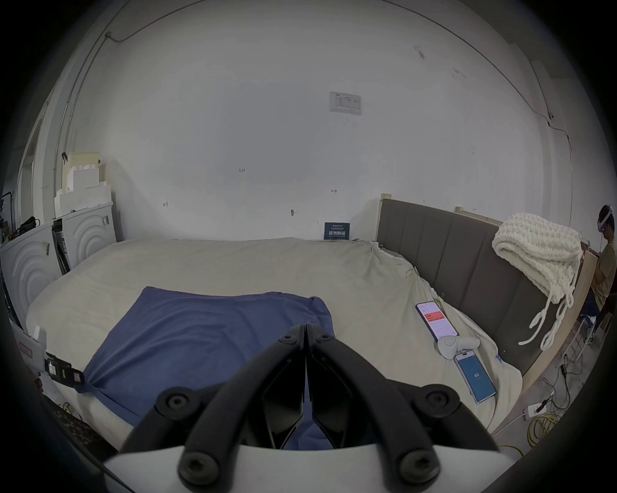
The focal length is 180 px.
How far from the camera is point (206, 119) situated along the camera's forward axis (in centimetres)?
93.6

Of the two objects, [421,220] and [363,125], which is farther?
[363,125]

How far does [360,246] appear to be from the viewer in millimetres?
1062

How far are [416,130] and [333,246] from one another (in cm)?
112.0

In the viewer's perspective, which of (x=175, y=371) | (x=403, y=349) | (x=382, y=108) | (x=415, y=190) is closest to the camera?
(x=175, y=371)

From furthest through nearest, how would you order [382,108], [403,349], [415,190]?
[415,190], [382,108], [403,349]

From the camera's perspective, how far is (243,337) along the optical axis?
39.1 cm

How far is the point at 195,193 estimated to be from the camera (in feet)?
3.60

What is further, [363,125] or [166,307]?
[363,125]

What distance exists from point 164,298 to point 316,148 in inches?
45.24

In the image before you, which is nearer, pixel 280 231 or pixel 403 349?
pixel 403 349

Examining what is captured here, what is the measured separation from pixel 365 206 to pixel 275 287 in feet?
2.96

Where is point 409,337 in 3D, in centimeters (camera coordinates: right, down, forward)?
(26.8, 23.9, 39.9)

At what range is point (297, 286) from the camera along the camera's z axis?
2.087 feet

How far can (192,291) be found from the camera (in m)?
0.55

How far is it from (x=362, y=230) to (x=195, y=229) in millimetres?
1232

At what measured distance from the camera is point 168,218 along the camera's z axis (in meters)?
1.13

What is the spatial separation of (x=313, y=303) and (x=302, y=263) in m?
0.34

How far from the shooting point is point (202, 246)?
0.99 m

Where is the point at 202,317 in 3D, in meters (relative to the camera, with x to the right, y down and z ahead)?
(-0.298, 0.198, 0.431)

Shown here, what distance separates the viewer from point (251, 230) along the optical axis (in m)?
1.22

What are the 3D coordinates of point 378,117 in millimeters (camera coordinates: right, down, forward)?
(489, -918, 1020)

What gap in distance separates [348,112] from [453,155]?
98.4cm
